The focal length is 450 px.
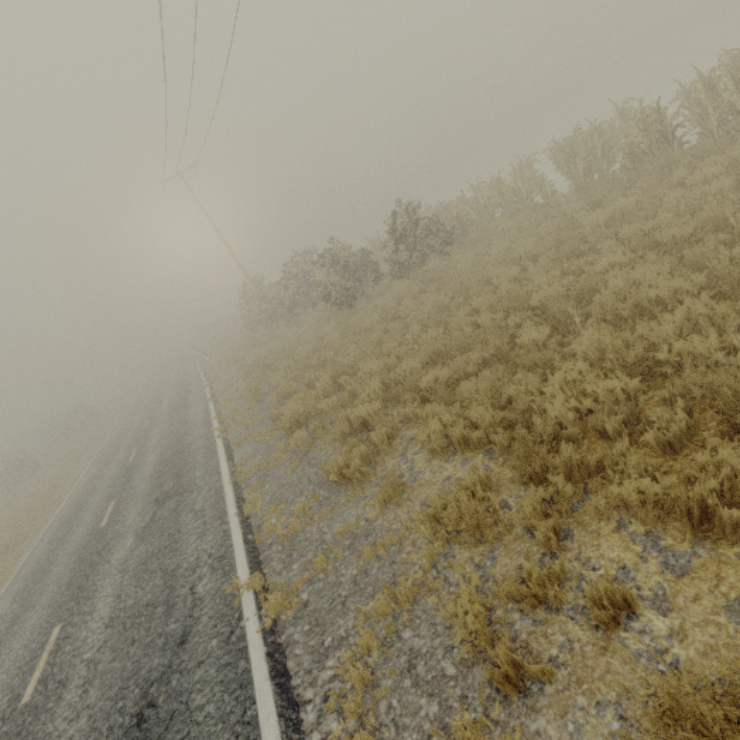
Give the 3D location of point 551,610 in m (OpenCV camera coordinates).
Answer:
(1.45, 1.93, 3.86)

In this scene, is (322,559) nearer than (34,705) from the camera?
Yes

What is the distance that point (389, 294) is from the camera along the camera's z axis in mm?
15380

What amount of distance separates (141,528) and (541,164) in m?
26.9

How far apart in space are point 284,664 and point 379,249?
19.3 metres

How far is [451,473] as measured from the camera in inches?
239

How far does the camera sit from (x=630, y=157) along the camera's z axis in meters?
11.7

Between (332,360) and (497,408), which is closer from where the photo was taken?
(497,408)

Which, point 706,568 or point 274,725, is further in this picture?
point 274,725

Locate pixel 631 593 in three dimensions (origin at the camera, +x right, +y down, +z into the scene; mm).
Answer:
(1830, 1560, 3383)

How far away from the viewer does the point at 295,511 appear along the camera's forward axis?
7504 millimetres

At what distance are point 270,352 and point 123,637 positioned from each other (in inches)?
498

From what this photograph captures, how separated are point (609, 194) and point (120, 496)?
1636 centimetres

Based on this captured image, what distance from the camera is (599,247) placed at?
366 inches

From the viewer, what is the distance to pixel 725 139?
1031 cm

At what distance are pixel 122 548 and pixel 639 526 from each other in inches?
390

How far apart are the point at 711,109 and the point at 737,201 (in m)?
4.16

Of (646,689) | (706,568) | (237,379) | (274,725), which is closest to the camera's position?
(646,689)

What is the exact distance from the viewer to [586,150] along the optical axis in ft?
46.7

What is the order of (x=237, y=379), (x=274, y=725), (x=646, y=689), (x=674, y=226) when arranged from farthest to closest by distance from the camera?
(x=237, y=379) > (x=674, y=226) > (x=274, y=725) > (x=646, y=689)

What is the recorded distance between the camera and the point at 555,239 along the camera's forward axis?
11074 millimetres

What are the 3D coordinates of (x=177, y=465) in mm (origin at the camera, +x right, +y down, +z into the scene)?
(-5688, 2765, 13201)
